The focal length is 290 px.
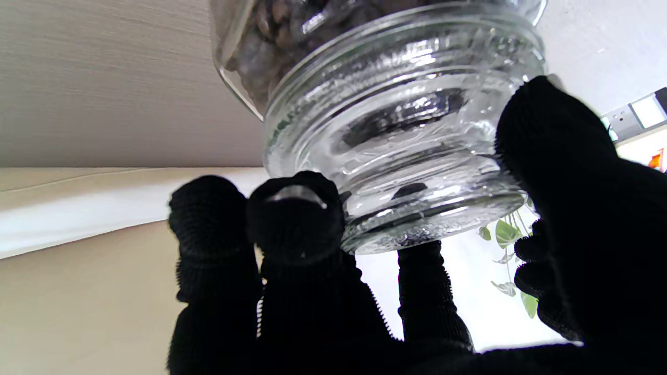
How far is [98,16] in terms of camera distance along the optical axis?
17.6 cm

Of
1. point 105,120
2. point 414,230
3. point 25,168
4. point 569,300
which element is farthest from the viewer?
point 25,168

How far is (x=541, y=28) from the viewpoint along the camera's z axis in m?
0.29

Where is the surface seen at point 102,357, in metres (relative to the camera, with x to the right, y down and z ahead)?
(-0.228, 0.165, 0.268)

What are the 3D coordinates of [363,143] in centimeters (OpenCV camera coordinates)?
(0.7, -1.3, 8.8)

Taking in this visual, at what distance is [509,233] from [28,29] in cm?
87.6

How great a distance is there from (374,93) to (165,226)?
353mm

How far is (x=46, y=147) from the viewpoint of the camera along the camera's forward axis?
0.923 ft

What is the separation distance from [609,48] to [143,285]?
0.63 meters

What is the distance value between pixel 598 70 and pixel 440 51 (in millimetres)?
503

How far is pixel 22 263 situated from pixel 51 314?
0.06 metres

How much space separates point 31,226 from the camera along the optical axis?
0.948 feet

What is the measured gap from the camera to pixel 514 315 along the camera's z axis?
1.961 ft

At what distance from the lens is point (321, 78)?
0.08 meters

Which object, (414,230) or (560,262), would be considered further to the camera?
(414,230)

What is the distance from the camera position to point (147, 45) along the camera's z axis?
0.667 feet

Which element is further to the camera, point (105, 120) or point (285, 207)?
point (105, 120)

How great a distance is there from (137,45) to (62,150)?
0.599 ft

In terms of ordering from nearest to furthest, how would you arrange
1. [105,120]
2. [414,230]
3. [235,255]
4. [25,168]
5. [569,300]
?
[569,300], [235,255], [414,230], [105,120], [25,168]

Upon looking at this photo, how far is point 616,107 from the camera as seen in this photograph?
0.59 meters

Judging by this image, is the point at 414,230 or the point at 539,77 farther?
the point at 414,230

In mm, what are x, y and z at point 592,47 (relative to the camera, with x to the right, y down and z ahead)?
(309, -169, 344)

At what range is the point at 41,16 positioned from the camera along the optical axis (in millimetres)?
168
